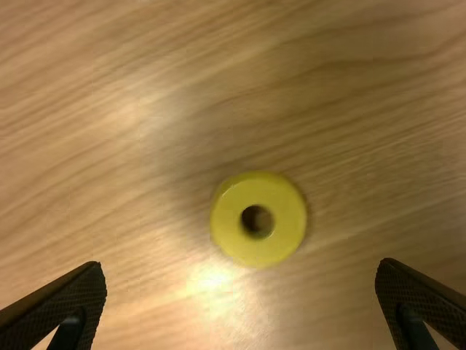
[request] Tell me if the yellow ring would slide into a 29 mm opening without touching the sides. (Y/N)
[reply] N
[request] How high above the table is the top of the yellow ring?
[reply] ~20 mm
